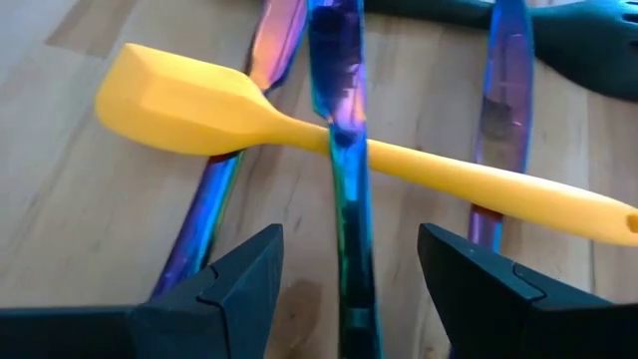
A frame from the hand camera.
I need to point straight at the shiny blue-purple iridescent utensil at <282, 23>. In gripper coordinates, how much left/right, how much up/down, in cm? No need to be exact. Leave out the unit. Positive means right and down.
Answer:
[-3, -7]
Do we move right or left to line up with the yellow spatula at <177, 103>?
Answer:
left
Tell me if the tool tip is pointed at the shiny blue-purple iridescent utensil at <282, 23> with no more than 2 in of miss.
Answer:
no
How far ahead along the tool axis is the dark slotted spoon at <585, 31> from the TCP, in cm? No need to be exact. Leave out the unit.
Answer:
7
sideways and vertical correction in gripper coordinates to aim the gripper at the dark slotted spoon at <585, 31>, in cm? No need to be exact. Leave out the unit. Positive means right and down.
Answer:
[+11, -7]
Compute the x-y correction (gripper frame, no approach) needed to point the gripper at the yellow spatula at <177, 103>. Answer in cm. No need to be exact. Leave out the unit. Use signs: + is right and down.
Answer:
[-6, -4]
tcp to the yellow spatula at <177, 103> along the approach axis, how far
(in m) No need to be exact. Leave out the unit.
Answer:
0.02
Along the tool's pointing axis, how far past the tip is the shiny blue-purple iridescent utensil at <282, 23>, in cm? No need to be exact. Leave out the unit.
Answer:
6
